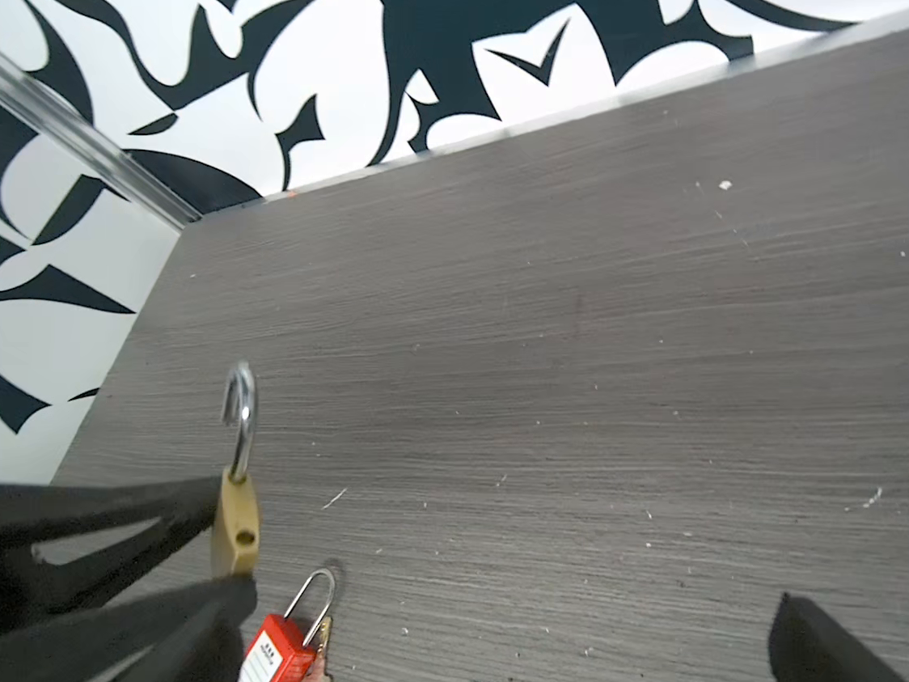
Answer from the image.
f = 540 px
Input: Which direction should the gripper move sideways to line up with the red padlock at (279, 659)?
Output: left
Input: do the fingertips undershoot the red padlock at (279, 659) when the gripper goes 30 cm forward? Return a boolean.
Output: false
